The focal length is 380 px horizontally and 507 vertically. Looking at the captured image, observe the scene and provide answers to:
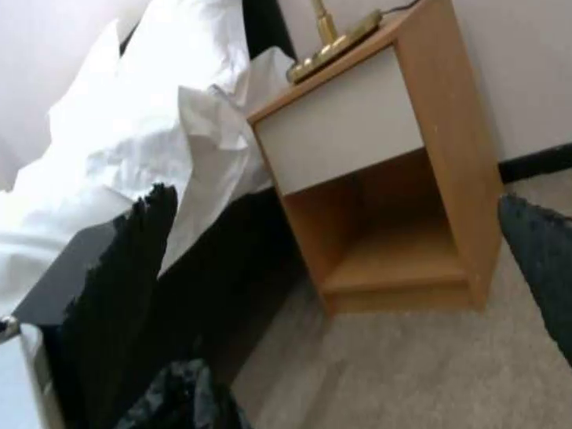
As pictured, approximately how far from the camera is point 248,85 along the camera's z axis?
1.014m

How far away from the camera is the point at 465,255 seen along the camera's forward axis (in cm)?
70.8

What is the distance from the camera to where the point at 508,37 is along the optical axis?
2.777 ft

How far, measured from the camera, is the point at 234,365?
108.5 cm

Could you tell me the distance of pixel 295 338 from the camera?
1.009 metres

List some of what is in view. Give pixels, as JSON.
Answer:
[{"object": "wooden nightstand", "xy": [388, 169]}]

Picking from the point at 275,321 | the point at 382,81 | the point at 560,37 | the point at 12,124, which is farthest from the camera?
the point at 12,124

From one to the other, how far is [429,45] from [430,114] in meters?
0.114

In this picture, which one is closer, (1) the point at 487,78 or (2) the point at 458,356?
(2) the point at 458,356

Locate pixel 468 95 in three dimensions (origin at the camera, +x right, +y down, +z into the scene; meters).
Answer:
(0.405, -0.198, 0.819)

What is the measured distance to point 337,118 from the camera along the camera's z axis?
2.418ft

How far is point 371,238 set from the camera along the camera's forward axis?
101.7 cm

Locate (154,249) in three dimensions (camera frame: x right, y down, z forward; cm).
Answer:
(-3.8, 0.7, 11.1)

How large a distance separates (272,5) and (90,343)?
1208 millimetres

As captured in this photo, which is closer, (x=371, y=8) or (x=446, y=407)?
(x=446, y=407)

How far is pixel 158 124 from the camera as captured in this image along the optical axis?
687 mm

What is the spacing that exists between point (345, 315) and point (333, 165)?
0.320 meters

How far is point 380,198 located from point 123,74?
82.7 cm
